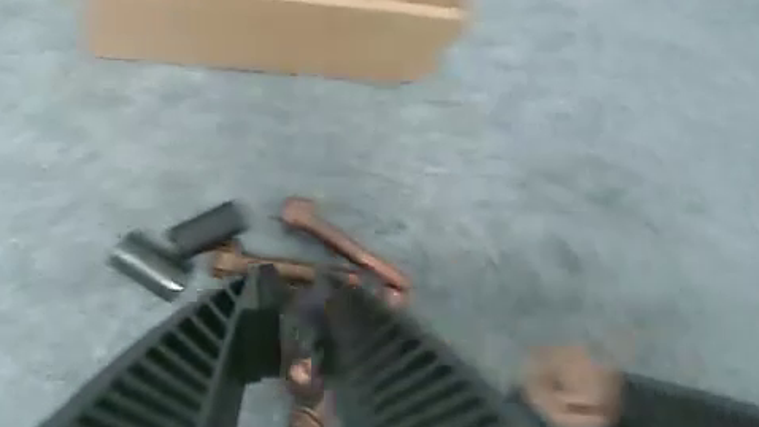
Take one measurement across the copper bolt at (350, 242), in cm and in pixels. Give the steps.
Real size ≈ 7.6 cm
Edges: (285, 204), (407, 276)
Size in the image = √((407 − 285)² + (276 − 204)²) = 142 px
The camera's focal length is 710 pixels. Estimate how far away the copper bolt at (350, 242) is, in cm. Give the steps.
Depth = focal length × real size / size in the image = 710 × 7.6 / 142 = 38.0 cm
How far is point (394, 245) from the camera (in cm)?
37.9
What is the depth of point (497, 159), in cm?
42.2
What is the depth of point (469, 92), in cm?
43.8
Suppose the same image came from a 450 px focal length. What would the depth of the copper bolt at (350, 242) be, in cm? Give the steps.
Depth = focal length × real size / size in the image = 450 × 7.6 / 142 = 24.1 cm
